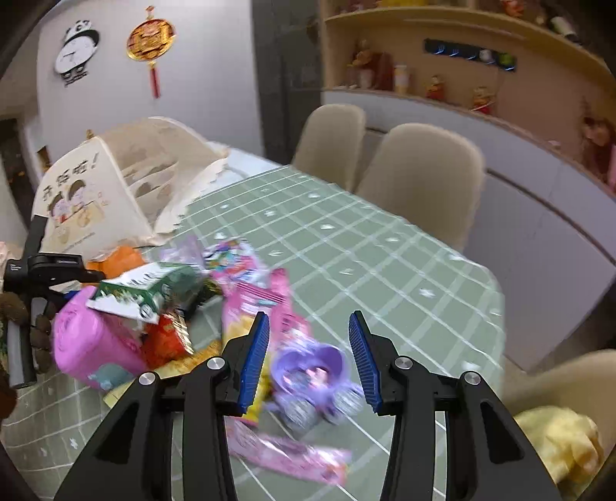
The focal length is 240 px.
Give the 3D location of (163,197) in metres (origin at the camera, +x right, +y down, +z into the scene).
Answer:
(-0.314, -0.136, 0.435)

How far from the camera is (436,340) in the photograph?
22.1cm

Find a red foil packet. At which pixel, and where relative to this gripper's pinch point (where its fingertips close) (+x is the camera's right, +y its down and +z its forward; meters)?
(164, 338), offset (-0.138, 0.039, 0.060)

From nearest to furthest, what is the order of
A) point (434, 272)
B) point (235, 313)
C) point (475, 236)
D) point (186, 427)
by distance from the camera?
point (186, 427), point (235, 313), point (434, 272), point (475, 236)

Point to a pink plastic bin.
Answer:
[93, 351]

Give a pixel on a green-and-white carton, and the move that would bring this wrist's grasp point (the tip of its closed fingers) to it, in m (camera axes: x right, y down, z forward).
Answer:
(147,288), offset (-0.132, -0.013, 0.032)

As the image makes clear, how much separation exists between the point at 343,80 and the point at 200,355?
152.3 cm

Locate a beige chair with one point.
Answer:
[558,381]

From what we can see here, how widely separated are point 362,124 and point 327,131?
0.191 m

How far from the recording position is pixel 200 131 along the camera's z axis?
5.248 ft

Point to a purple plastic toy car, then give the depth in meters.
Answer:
(311,381), 0.170 meters

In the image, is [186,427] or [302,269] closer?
[186,427]

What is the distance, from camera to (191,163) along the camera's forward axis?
1.839ft

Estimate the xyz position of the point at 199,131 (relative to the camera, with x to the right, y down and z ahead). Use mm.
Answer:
(-888, -1050, 1597)

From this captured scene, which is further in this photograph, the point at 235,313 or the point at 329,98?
the point at 329,98

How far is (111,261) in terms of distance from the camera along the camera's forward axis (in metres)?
0.289

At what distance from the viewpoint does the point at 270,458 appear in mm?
143

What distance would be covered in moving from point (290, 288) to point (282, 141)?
67.87 inches

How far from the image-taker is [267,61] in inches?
52.43

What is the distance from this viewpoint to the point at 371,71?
1007mm

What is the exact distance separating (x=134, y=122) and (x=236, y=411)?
0.725 meters

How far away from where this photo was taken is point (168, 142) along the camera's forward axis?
1.748 ft

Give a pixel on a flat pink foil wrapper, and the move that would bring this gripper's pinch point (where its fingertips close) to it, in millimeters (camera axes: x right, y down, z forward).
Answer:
(284, 455), offset (-20, 123, 16)
